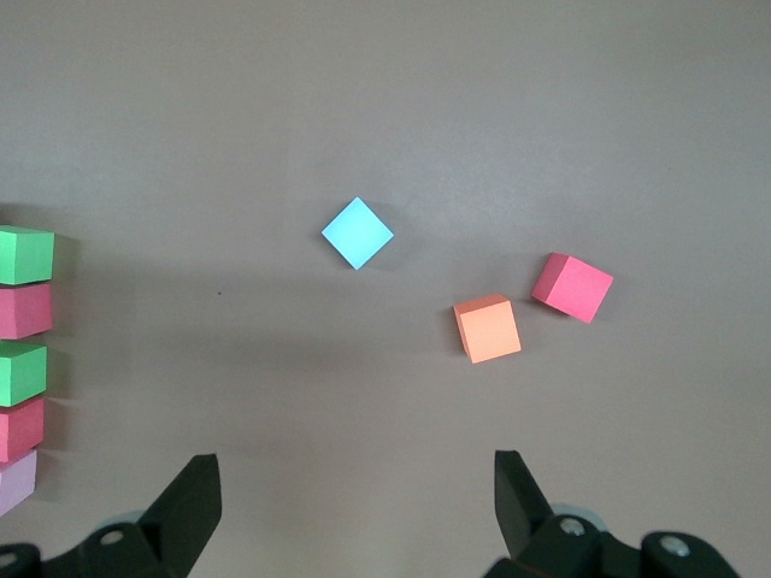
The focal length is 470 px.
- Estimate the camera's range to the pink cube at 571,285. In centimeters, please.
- 54.3 cm
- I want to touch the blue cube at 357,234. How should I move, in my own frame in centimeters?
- 2.1 cm left, 8.1 cm up, 38.1 cm forward
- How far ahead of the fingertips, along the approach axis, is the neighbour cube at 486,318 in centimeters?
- 37.9 cm
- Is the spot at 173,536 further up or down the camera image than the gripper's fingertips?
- down
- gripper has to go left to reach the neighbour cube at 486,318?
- no
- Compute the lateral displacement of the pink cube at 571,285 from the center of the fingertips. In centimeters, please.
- 22.8 cm right
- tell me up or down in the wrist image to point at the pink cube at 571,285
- up
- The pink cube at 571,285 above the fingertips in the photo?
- yes
